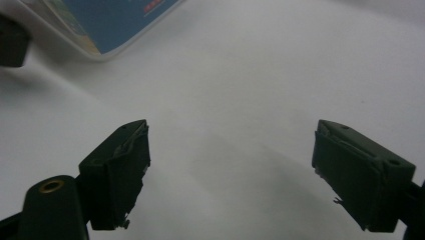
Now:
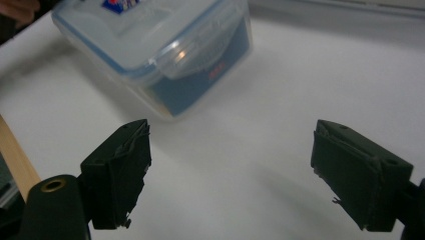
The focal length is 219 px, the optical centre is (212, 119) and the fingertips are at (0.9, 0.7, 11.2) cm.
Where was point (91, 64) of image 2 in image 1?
out of view
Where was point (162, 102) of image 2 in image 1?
[87, 34]
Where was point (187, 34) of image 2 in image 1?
out of view
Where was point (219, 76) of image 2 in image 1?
[156, 12]
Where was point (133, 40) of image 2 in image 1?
out of view
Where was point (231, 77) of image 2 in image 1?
[171, 17]
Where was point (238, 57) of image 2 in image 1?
out of view
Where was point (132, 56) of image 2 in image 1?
out of view
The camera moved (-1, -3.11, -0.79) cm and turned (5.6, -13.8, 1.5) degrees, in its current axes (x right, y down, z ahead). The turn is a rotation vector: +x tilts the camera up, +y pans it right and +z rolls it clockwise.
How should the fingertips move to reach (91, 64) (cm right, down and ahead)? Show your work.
Match in image 1: out of view, so can't triangulate
Depth by eye ≈ 28.4 cm
Right of the camera ≈ -15.8 cm
Down from the camera ≈ -7.3 cm
Offset = (right, down, depth) - fingertips = (-15.8, -7.3, 28.4) - (0.9, 0.7, 11.2) = (-16.7, -8.0, 17.2) cm
If I closed now, would that point be between the fingertips? no
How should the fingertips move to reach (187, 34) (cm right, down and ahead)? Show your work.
Match in image 1: out of view, so can't triangulate
Depth by eye ≈ 14.3 cm
Right of the camera = (x - centre x) · depth / focal length = (187 - 212) · 14.3 / 219 = -1.6 cm
Down from the camera = (y - centre y) · depth / focal length = (34 - 119) · 14.3 / 219 = -5.6 cm
Offset = (right, down, depth) - fingertips = (-1.6, -5.6, 14.3) - (0.9, 0.7, 11.2) = (-2.5, -6.3, 3.1) cm
If I closed now, would that point be between the fingertips? no
